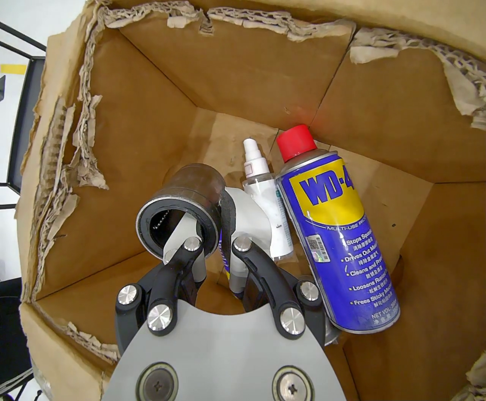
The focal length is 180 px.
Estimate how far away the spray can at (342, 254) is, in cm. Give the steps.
Real size ≈ 20.4 cm
Edges: (293, 127), (373, 332)
Size in pixels = sqrt((373 - 293)^2 + (332 - 127)^2) = 220 px
Depth = focal length * real size / size in pixels = 180 * 20.4 / 220 = 16.7 cm
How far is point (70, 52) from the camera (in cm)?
10.8
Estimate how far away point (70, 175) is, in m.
0.13
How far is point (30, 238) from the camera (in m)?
0.12
